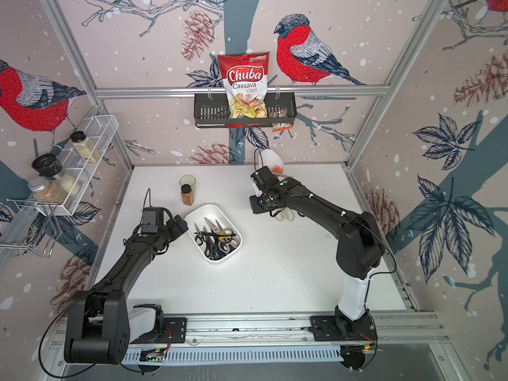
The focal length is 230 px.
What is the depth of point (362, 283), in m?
0.540
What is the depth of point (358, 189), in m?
1.182
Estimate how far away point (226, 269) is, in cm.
89.4
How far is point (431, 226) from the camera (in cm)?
78.0
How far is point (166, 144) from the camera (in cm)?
119.4
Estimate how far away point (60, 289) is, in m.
0.777
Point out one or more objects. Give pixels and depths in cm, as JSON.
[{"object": "green glass cup", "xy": [186, 179], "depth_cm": 109.7}, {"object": "red sweet pepper spice bottle", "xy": [187, 194], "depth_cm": 101.7}, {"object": "spice jar black lid", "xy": [83, 145], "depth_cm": 74.4}, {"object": "white wire spice rack", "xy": [79, 163], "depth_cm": 80.6}]
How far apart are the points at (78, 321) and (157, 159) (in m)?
0.922
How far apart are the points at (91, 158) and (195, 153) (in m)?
0.546
